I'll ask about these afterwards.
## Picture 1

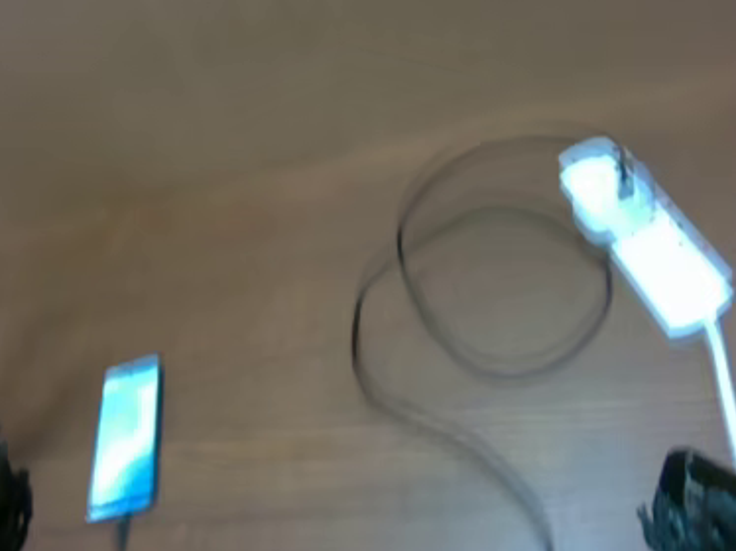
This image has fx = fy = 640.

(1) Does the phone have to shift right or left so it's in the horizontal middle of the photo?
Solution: Right.
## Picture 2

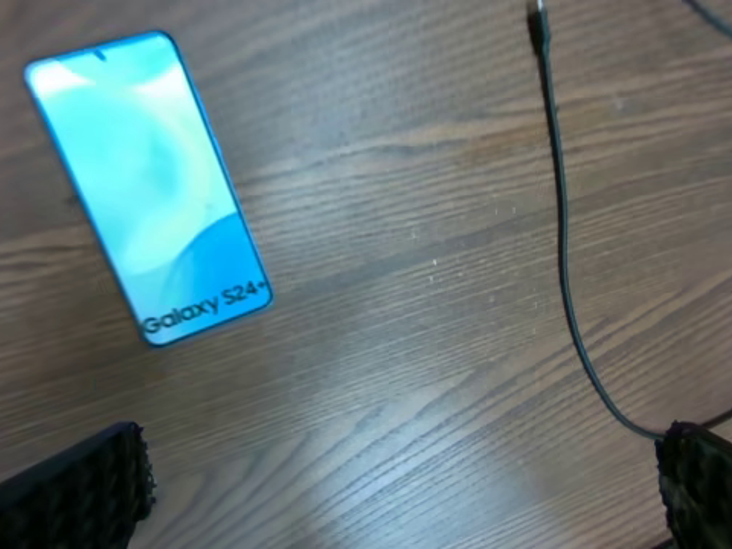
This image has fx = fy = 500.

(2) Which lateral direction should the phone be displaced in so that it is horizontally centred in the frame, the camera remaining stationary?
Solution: Right.
